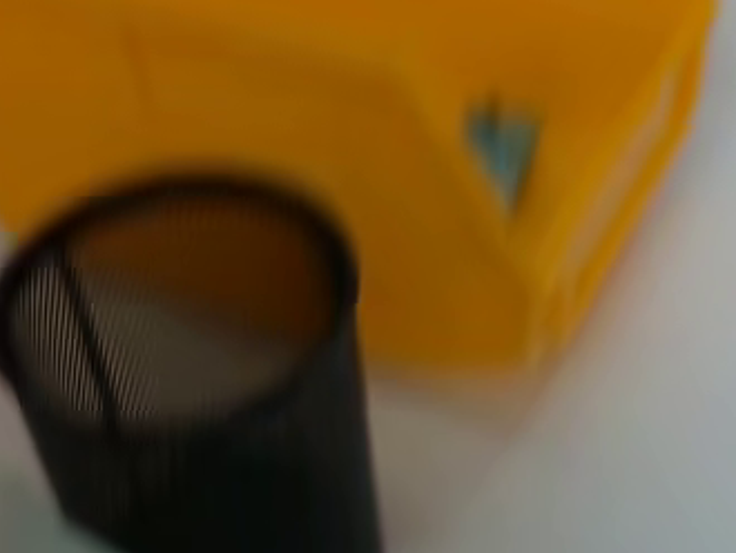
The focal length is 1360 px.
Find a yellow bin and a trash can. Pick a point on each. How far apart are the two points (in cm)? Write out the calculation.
Yellow bin: at (447, 34), depth ≈ 46.3 cm
Trash can: at (175, 342), depth ≈ 36.1 cm
Gap across the image ≈ 13.3 cm
Depth gap = 46.3 − 36.1 = 10.2 cm
Distance = √(gap across the image² + depth gap²) = √(13.3² + 10.2²) = 16.8 cm
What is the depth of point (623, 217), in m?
0.406
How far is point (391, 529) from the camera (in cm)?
37.8
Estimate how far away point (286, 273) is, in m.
0.333
